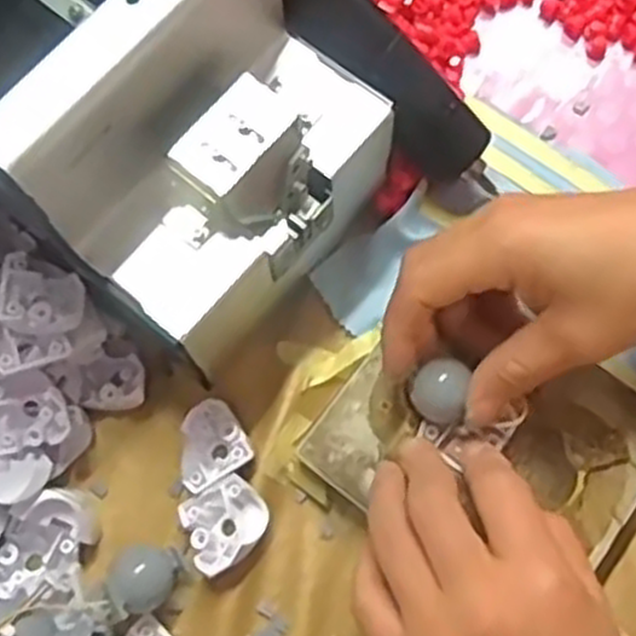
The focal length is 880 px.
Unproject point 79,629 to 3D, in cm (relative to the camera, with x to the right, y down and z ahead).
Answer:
(-8.6, 11.2, 32.6)

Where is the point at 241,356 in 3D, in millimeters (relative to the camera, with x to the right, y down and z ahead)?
(-33, 16, 384)

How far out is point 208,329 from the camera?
0.38m

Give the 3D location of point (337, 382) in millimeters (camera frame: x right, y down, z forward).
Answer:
(8, 28, 385)

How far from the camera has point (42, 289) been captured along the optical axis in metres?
0.36

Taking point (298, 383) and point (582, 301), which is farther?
point (298, 383)

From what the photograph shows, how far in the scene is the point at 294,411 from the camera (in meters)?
0.38

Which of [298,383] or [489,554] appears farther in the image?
[298,383]

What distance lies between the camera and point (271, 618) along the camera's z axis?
35.9 cm

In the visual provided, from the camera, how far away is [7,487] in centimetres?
34.4

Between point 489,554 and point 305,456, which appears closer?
point 489,554

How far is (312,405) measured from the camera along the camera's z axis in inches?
15.06

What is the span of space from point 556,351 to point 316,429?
105 mm

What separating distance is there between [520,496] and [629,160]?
7.49 inches

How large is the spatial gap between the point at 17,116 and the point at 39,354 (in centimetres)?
11.3

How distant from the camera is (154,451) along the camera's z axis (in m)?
0.39

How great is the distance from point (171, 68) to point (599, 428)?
21.3 centimetres

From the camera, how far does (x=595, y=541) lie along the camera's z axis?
0.34 meters

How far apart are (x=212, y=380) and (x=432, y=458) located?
0.343 feet

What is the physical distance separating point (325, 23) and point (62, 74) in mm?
119

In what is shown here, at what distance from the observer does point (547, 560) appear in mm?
287
